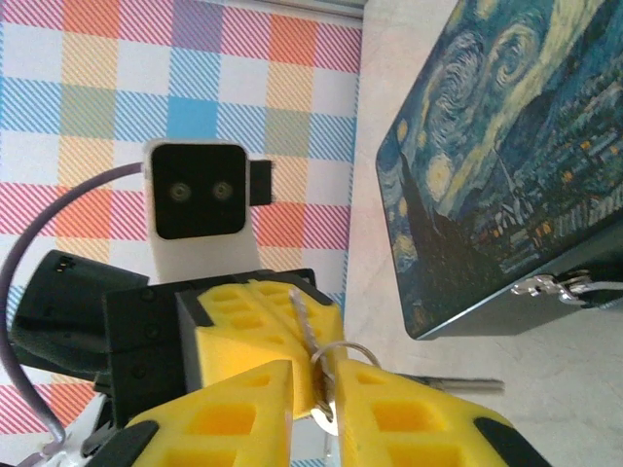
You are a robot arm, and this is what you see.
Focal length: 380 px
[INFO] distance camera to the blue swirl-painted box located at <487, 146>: 20.6 centimetres
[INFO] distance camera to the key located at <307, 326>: 11.4 centimetres
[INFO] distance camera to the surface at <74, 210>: 65.2 centimetres
